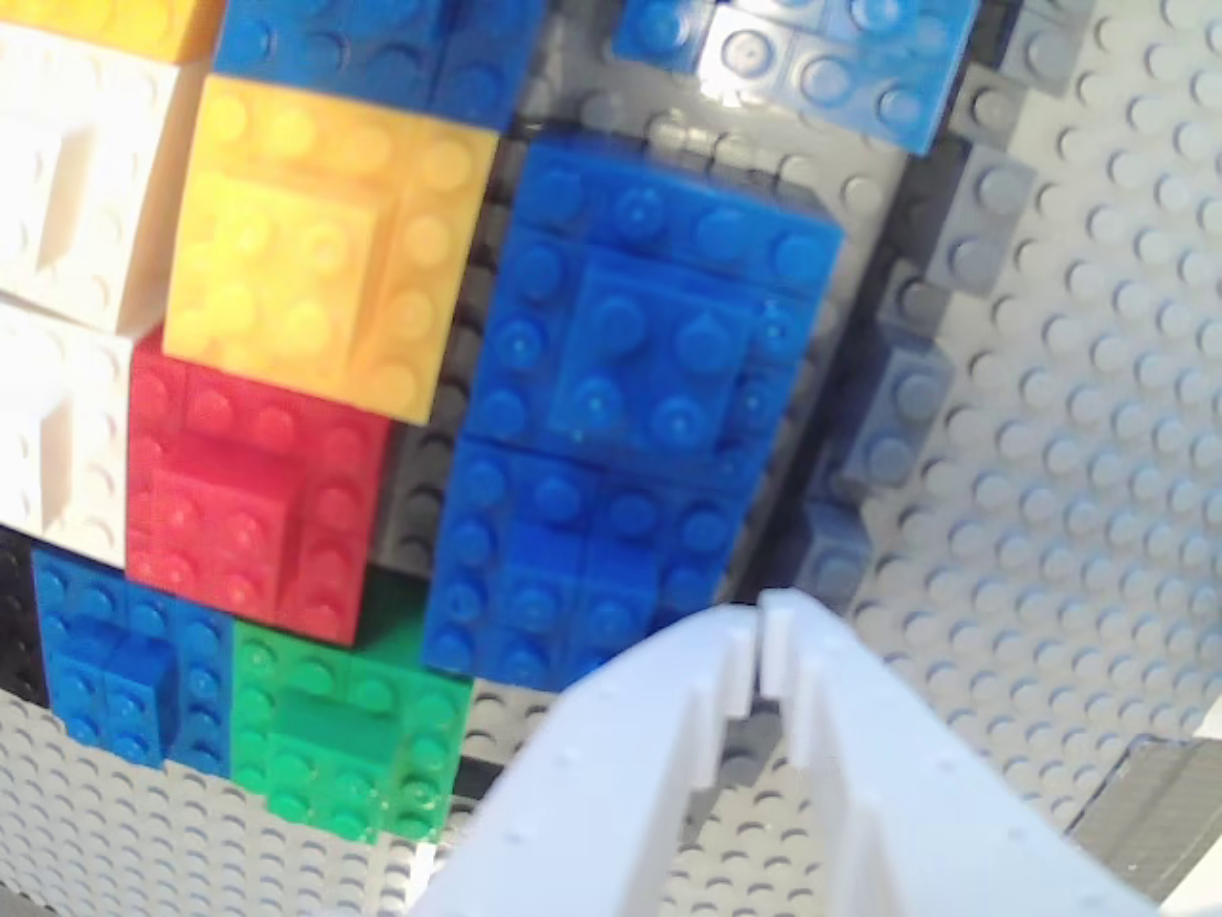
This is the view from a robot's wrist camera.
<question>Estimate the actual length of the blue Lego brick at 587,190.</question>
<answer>3.2 centimeters.</answer>
